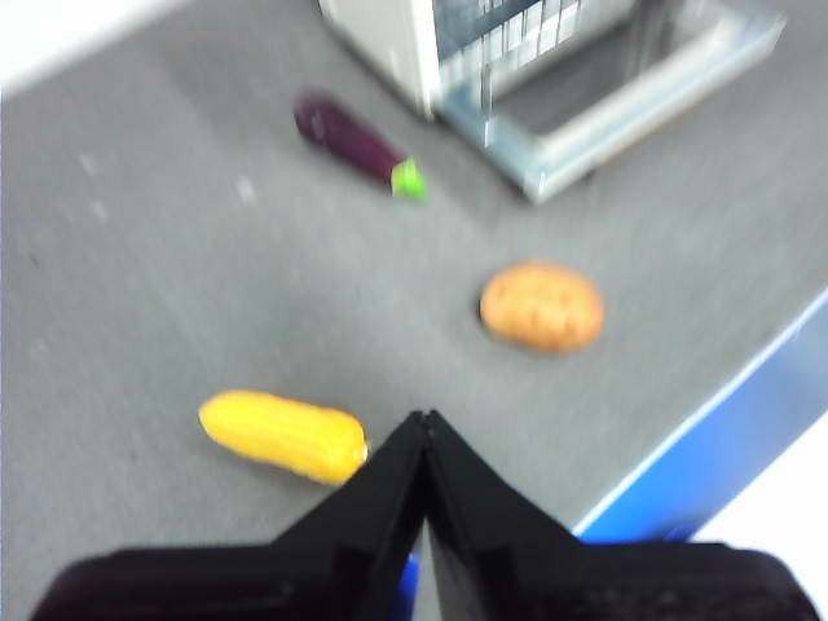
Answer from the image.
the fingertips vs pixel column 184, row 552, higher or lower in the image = higher
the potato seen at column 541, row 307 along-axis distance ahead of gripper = 30.3 centimetres
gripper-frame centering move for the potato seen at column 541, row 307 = right by 8.6 centimetres / down by 7.8 centimetres
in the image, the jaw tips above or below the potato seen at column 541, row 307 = below
